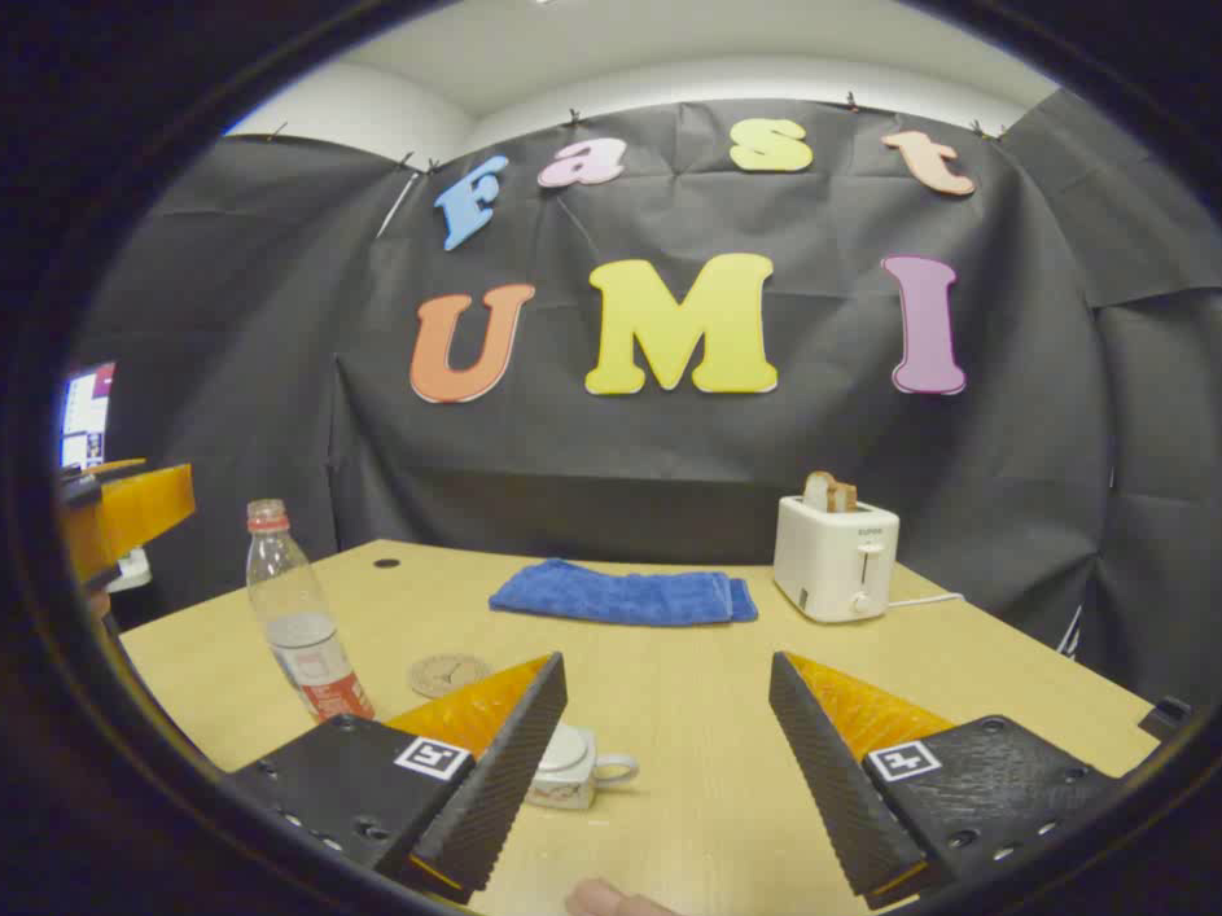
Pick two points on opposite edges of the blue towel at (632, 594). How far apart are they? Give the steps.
Physical size: about 34.4 cm
Edges: (504, 585), (755, 604)
Apparent size = sqrt((755 - 504)^2 + (604 - 585)^2) = 252 px
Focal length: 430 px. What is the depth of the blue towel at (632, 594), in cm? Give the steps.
Distance = focal length * physical size / apparent size = 430 * 34.4 / 252 = 58.7 cm
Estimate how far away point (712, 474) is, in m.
0.75
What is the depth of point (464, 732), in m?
0.08
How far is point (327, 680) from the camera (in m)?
0.17
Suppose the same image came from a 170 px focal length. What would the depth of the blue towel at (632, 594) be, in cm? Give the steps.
Distance = focal length * physical size / apparent size = 170 * 34.4 / 252 = 23.2 cm
